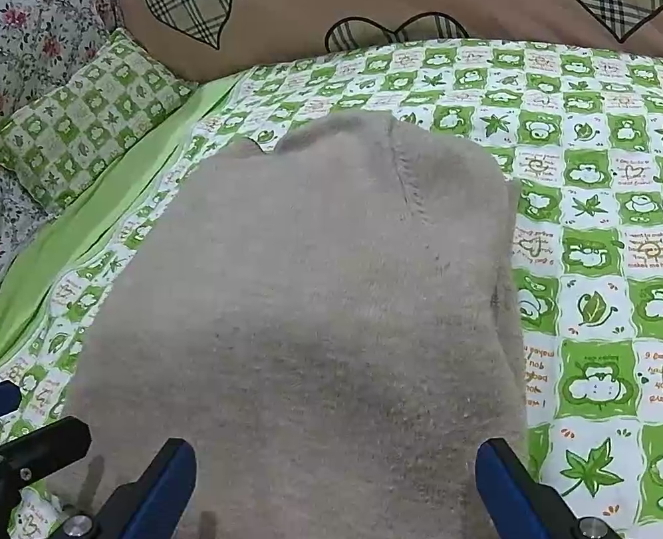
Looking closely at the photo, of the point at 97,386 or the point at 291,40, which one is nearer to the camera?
the point at 97,386

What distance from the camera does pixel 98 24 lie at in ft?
1.923

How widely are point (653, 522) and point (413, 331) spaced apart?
0.122m

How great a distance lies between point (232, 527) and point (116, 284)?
152 millimetres

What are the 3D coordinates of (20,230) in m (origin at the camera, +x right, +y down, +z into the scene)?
(-0.525, -0.089, 0.546)

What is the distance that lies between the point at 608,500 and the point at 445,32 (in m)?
0.522

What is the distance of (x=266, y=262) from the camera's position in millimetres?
191

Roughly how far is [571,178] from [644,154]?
7.7 centimetres

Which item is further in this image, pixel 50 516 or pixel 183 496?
pixel 50 516

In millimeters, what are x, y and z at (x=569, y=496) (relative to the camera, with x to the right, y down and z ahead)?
(93, 84, 120)

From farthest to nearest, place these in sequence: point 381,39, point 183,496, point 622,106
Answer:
point 381,39 → point 622,106 → point 183,496

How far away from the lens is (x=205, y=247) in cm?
21.1

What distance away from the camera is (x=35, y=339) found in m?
0.325

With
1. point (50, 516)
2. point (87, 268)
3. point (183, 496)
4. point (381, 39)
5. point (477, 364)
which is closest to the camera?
point (183, 496)

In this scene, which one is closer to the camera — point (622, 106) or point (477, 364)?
point (477, 364)

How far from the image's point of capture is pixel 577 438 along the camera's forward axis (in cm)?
13.8

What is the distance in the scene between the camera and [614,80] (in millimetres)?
320

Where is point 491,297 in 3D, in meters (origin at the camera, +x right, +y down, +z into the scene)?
(0.068, 0.010, 0.165)

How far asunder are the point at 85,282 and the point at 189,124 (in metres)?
0.297

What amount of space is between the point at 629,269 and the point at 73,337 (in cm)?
41.9

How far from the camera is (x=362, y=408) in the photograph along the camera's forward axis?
0.138m

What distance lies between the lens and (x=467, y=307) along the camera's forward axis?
0.478 ft

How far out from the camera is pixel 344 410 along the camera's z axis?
0.140 metres
